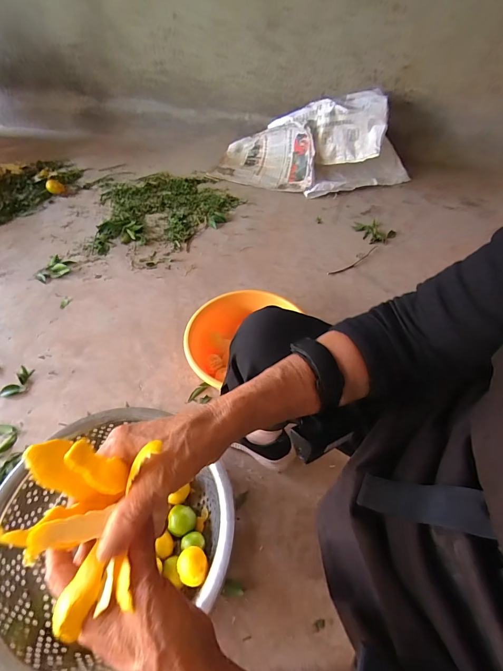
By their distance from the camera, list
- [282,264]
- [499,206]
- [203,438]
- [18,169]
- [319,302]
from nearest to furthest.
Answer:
[203,438] → [319,302] → [282,264] → [499,206] → [18,169]

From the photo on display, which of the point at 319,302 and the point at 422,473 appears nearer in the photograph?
the point at 422,473

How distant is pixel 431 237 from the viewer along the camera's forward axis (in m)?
1.26

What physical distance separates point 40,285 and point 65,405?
0.51m

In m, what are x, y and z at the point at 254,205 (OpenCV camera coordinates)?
(0.012, -0.549, 1.432)

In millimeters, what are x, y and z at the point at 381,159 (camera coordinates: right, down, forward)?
(590, -795, 1532)

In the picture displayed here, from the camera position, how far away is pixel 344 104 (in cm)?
141.9

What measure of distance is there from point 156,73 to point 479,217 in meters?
1.58

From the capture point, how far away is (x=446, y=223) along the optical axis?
132.9cm

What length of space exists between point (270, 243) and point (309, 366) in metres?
1.03

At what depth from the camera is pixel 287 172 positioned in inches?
60.51

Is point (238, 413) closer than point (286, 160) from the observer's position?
Yes

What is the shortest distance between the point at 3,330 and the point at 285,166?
128.1 centimetres

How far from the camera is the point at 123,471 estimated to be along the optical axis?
0.24 m

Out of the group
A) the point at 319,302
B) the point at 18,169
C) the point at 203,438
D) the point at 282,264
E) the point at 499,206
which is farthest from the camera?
the point at 18,169

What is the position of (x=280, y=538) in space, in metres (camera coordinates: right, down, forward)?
(0.058, 0.402, 0.671)

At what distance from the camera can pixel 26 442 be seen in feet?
2.61

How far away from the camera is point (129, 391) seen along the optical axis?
2.909ft

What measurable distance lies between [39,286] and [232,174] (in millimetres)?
976

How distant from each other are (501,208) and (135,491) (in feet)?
5.44

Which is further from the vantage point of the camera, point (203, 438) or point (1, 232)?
point (1, 232)

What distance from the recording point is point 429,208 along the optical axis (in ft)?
4.60

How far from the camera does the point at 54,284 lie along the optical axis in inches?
44.73
